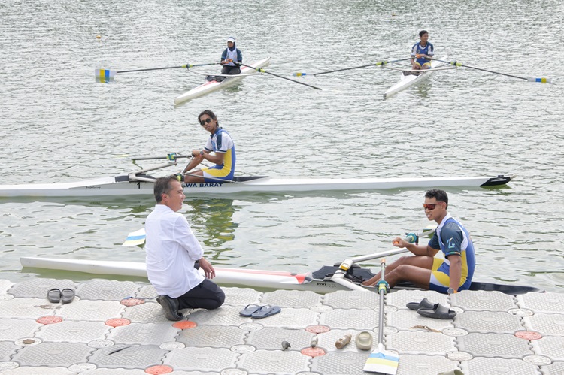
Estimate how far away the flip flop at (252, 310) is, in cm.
1514.0
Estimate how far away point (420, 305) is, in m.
14.904
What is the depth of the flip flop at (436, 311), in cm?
1454.2
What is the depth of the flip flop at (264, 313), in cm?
1505.1
